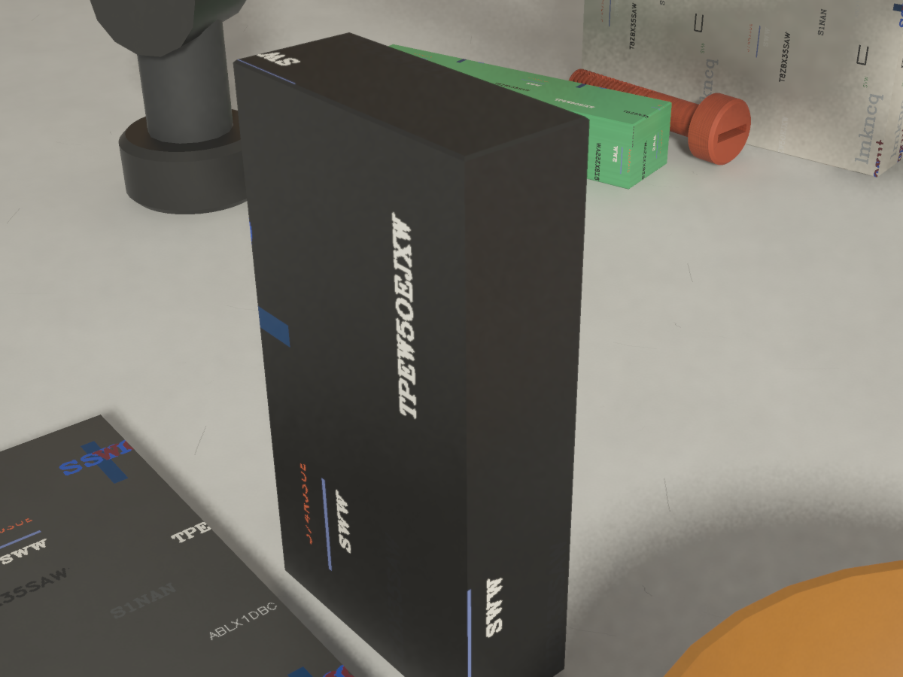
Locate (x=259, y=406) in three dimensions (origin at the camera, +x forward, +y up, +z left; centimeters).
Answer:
(49.3, -2.7, 7.6)

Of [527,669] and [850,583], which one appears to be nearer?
[850,583]

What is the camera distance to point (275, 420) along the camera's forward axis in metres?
0.374

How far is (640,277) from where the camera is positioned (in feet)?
1.921

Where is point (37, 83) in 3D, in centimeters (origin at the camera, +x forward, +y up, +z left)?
(84.2, 17.3, 28.1)

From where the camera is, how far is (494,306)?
0.933 ft

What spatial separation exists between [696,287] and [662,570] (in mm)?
202

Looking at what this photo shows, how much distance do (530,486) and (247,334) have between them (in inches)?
9.88

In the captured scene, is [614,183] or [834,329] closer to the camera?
[834,329]

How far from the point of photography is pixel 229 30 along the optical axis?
0.947 meters

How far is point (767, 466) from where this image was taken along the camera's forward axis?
45.4cm

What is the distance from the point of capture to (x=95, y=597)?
0.374 meters

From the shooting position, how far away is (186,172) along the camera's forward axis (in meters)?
0.638

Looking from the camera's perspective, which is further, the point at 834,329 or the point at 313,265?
the point at 834,329

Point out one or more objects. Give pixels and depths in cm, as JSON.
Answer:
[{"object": "bolt", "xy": [702, 123], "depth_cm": 68.5}]

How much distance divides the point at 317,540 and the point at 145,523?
0.064 meters

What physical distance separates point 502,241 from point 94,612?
0.180 metres

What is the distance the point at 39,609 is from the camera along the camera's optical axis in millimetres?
369
